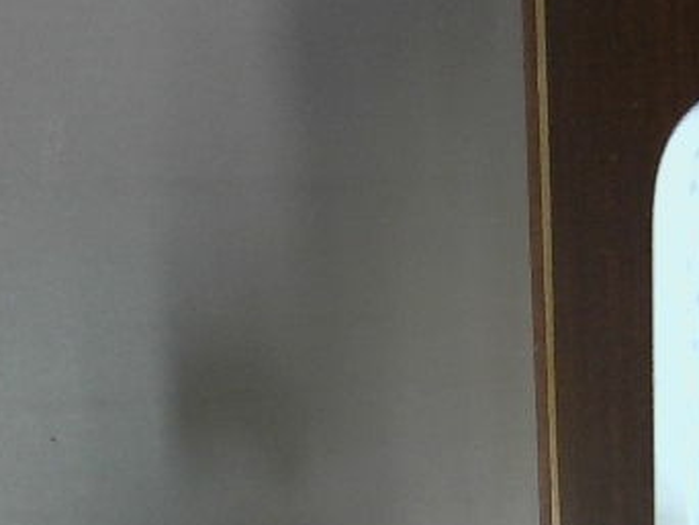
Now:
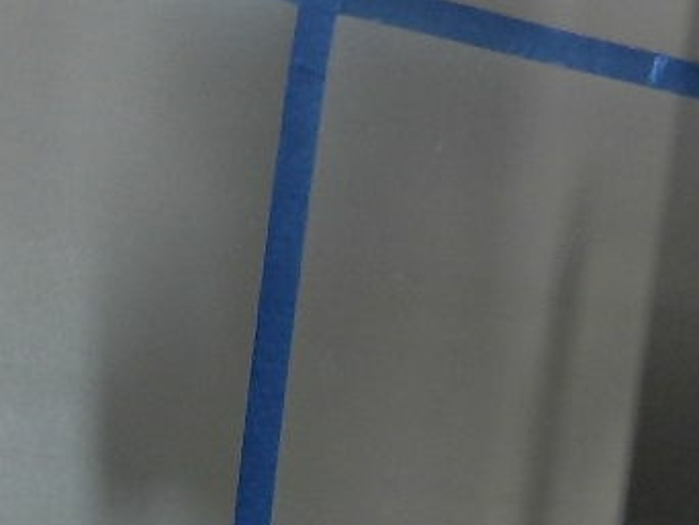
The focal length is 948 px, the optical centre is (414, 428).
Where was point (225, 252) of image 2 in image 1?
out of view
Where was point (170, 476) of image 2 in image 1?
out of view
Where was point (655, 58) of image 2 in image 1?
out of view
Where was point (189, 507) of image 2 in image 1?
out of view
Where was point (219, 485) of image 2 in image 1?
out of view
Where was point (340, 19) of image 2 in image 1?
out of view
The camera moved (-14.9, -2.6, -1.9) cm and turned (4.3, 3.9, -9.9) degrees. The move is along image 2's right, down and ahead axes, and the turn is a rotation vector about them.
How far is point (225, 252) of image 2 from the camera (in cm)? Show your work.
Same point in image 1: out of view, so can't triangulate
Depth ~ 25.0 cm
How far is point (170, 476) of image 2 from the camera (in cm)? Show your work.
Same point in image 1: out of view, so can't triangulate
Depth ~ 25.3 cm
